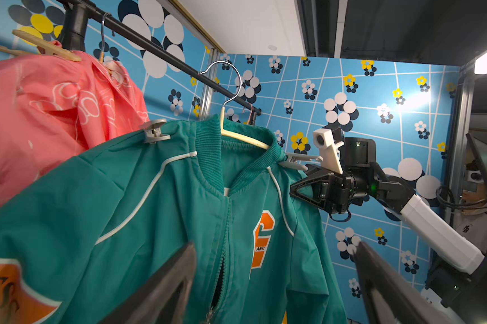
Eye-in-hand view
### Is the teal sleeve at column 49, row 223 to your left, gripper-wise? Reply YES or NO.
YES.

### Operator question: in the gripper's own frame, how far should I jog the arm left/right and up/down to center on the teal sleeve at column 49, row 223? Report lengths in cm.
20 cm left, then 5 cm down.

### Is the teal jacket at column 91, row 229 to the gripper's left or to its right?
Left.

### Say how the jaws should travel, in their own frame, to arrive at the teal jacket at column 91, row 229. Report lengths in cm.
17 cm left, then 6 cm down, then 6 cm forward.

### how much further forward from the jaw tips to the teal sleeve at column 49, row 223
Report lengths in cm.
Approx. 6 cm.

